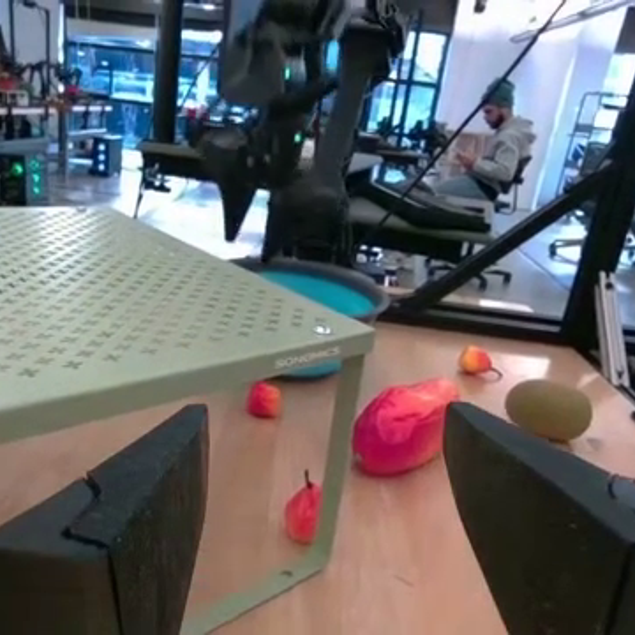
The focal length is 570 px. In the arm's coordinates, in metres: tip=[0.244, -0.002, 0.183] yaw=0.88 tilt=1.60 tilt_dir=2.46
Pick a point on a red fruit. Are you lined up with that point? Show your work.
Red fruit: at (304, 505)
Where the gripper would land, going straight down: (295, 595)
Gap right in the picture ≈ 0.028 m
Gap up in the picture ≈ 0.201 m
Picture right, in the arm's axes = (cos(yaw), sin(yaw)) = (cos(0.88), sin(0.88)) = (0.637, 0.771)
Picture up, in the arm's axes = (-sin(yaw), cos(yaw)) = (-0.771, 0.637)
Move = gap right × picture right + gap up × picture up = 0.028 × (0.637, 0.771) + 0.201 × (-0.771, 0.637) = (-0.137, 0.150) m
New position = tip + move = (0.244, -0.002) + (-0.137, 0.150) = (0.107, 0.148) m
Distance to move = √((-0.137)² + 0.150²) = 0.203 m
Lined up (within 0.02 m)? 0.203 ≥ 0.02, so no
